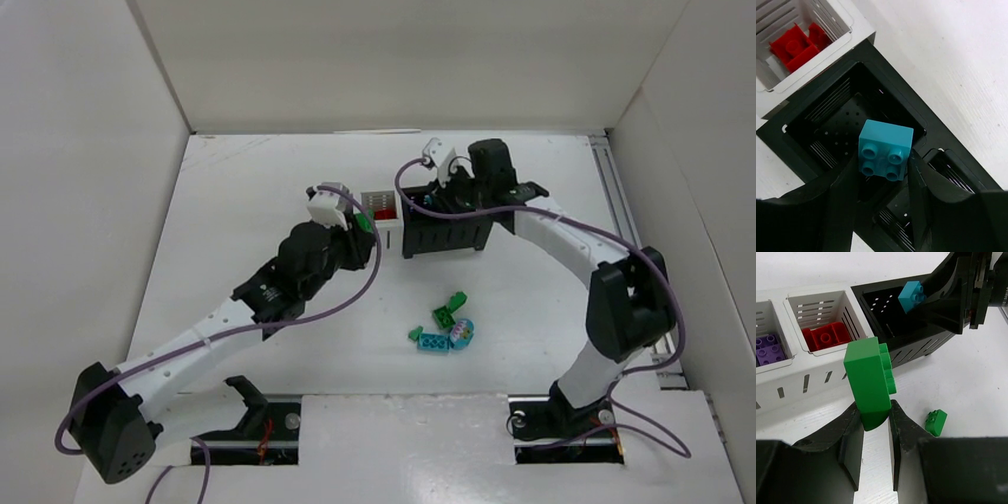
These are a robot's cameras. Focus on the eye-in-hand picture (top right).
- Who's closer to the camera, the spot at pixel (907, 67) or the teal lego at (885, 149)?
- the teal lego at (885, 149)
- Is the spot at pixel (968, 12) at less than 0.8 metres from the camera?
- yes
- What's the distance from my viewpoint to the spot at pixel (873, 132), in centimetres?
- 12.7 centimetres
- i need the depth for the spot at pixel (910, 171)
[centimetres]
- 10.7 centimetres
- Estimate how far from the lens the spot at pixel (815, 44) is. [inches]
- 9.3 inches
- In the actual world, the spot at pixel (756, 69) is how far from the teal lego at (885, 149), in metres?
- 0.125 metres
